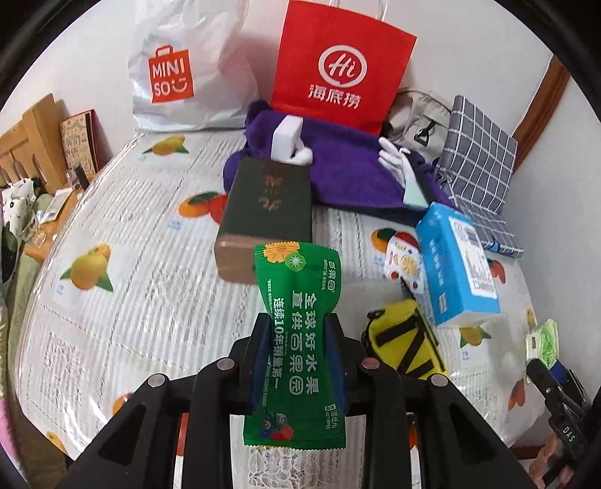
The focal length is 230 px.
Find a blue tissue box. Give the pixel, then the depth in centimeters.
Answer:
(455, 263), 21.9 centimeters

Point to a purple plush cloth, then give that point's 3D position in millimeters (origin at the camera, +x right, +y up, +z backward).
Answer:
[338, 166], at (69, 157, -354)

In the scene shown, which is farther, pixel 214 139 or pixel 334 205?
pixel 214 139

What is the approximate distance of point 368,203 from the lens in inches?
10.75

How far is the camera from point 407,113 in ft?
1.211

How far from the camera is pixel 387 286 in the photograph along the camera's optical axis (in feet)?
0.828

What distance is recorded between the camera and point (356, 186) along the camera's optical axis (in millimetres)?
329

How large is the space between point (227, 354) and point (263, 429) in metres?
0.106

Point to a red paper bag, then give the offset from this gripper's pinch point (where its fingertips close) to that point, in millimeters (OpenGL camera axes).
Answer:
[338,64], offset (72, 373, -155)

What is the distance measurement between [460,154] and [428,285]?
0.290 meters

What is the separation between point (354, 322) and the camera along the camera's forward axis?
22.1 cm

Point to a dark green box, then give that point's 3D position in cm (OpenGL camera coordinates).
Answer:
(271,211), at (-2.2, 4.2, -19.2)

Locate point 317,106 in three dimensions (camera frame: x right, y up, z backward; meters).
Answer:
(0.039, 0.291, -0.364)

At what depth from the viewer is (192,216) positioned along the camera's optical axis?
251mm

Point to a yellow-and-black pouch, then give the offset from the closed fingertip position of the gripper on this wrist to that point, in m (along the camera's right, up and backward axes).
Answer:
(406,342), offset (0.108, -0.045, -0.069)

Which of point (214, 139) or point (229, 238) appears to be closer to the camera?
point (229, 238)

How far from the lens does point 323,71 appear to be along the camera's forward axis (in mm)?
300

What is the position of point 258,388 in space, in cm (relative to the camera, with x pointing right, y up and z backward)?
(-1.4, -4.6, -7.4)

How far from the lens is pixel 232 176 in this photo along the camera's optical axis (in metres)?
0.253

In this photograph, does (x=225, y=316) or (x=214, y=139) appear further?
(x=214, y=139)

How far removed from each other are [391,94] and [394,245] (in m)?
0.297

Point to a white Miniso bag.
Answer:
[180,68]

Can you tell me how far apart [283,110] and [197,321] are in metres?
0.396
